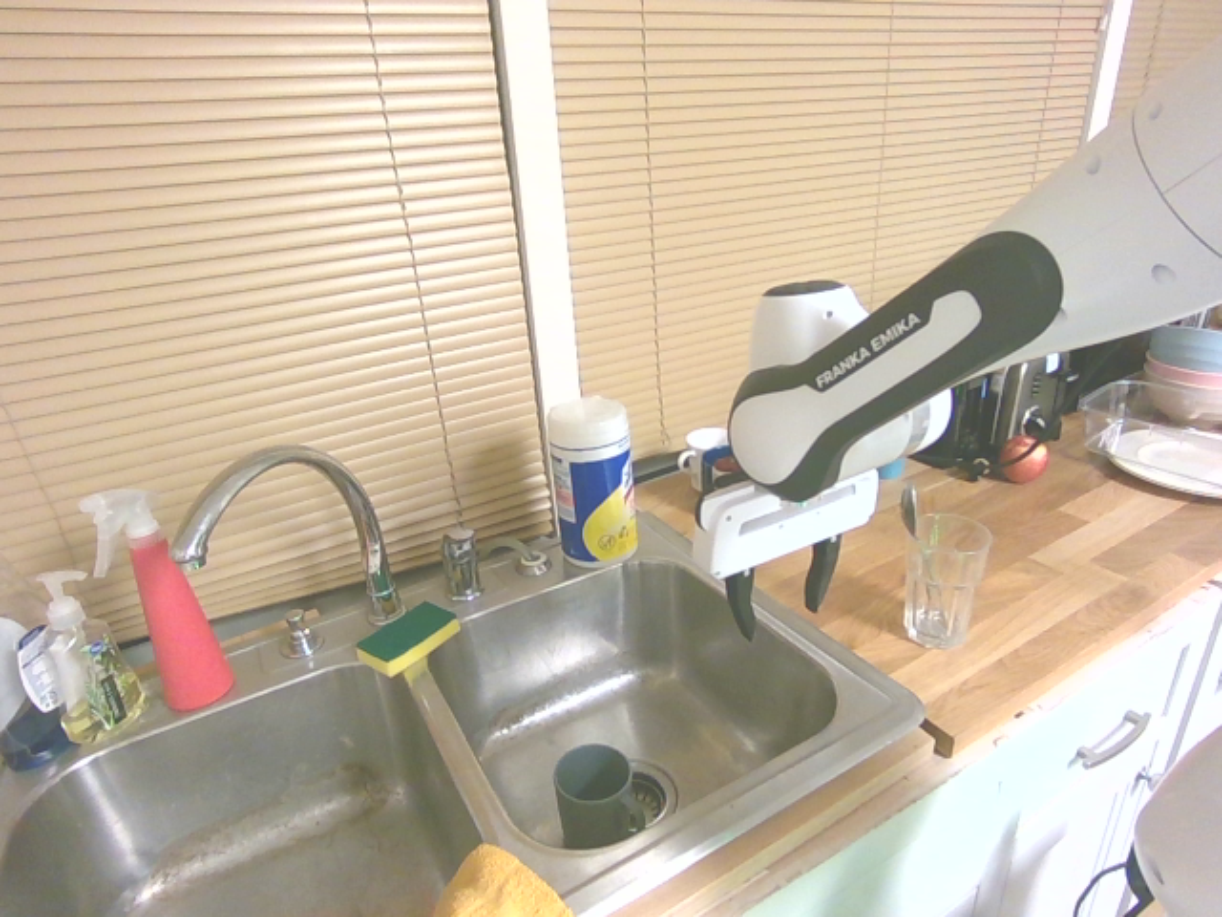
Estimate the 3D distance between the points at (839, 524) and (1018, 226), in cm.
38.9
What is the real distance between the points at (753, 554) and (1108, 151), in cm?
42.1
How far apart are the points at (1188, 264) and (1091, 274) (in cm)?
3.9
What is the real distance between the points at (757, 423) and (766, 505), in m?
0.17
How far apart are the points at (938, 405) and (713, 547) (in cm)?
22.4
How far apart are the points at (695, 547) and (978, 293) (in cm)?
36.2
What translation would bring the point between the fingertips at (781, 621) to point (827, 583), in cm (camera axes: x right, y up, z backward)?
4.6, 4.1, 0.7
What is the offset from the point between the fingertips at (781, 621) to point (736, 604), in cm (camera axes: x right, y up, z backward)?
-5.3, 2.4, 3.3
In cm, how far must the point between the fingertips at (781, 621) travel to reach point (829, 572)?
7.1
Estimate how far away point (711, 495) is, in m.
0.67
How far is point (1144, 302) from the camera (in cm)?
38.4
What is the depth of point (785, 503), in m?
0.69
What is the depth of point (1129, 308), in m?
0.39
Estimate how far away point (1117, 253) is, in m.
0.38
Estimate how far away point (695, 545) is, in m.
0.70
